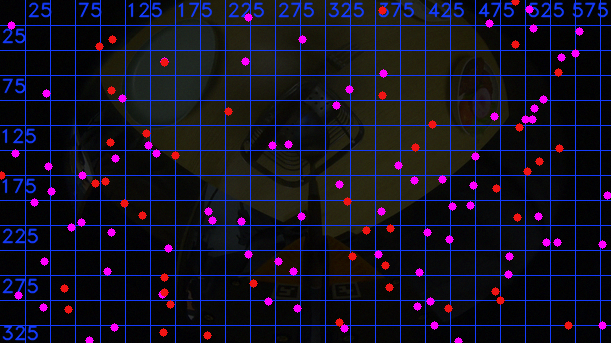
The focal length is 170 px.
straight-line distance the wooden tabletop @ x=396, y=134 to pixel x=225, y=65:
28.9 centimetres
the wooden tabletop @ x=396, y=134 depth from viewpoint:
25.0 centimetres
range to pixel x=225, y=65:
16.3 centimetres
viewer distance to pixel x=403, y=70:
17.5 centimetres
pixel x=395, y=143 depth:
26.1 centimetres
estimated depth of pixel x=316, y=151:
17.9 centimetres
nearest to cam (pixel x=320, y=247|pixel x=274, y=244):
pixel x=320, y=247
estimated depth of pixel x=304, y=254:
10.8 centimetres
